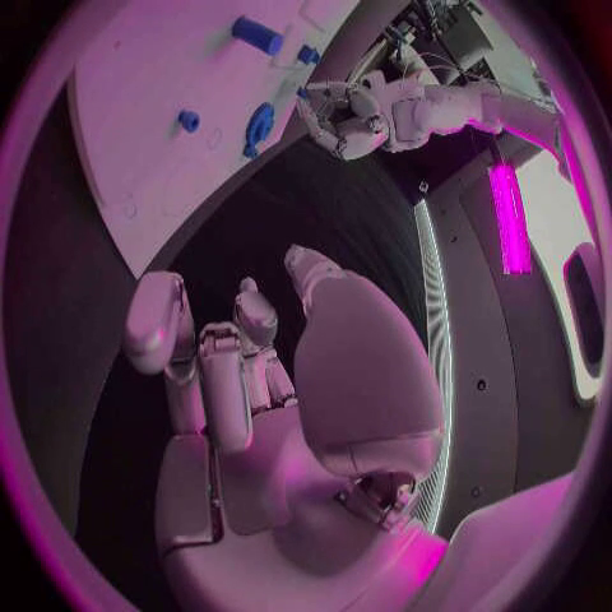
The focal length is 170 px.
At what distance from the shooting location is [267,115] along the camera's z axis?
200mm

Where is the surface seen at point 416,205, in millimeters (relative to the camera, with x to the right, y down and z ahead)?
(2254, -1555, 2710)

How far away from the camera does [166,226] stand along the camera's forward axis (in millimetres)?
172

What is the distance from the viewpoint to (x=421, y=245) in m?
2.335

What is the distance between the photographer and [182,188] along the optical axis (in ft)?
0.535

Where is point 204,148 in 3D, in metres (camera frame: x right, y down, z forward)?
(-0.114, -0.149, 0.153)

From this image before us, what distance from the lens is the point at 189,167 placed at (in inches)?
5.94

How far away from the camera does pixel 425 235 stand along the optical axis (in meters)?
2.322

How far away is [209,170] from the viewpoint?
193 mm

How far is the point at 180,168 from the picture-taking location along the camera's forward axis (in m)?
0.138

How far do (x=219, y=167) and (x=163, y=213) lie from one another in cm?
10.6

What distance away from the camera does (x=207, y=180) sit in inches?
8.01

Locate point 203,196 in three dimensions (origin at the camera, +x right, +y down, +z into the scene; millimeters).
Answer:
(-151, -134, 221)
